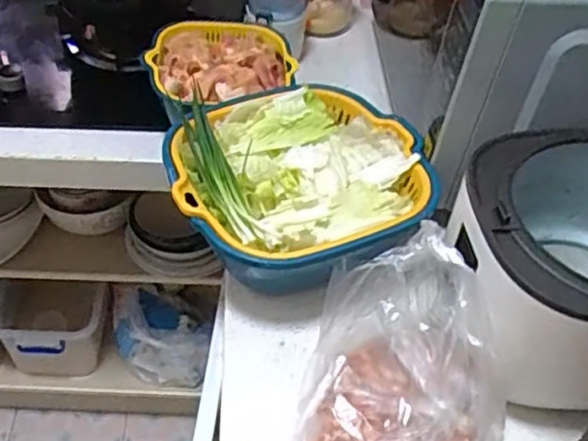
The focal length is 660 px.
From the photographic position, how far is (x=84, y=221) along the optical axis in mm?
1098

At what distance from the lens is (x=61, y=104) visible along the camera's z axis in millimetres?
1049

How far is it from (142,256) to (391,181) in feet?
1.869

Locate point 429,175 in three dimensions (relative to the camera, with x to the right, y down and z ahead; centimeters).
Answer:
(13.2, -4.3, 69.2)

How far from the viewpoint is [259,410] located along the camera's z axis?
587mm

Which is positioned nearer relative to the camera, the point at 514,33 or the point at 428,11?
the point at 514,33

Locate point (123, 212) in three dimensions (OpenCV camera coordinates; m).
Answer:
(-0.291, -0.013, 1.098)

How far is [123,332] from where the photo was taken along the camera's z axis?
1253 millimetres

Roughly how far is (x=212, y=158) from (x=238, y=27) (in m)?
0.281

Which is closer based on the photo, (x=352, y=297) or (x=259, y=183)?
(x=352, y=297)

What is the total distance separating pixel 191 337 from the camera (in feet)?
3.955

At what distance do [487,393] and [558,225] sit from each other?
0.740 feet

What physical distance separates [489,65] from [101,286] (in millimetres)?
790

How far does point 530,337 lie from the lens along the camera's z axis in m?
0.559

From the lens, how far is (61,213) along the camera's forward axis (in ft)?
3.576

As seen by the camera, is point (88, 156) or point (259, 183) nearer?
point (259, 183)

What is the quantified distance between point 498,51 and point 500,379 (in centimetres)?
28.5

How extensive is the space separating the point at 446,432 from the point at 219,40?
0.565m

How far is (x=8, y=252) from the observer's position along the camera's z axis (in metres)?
1.085

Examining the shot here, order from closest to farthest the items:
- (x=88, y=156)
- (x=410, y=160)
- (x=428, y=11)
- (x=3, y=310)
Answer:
(x=410, y=160), (x=88, y=156), (x=428, y=11), (x=3, y=310)

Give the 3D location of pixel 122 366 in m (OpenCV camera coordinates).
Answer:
(-0.346, 0.294, 1.279)

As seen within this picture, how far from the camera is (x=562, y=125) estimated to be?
0.655 m

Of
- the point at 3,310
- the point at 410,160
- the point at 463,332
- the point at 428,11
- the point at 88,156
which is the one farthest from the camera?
the point at 3,310
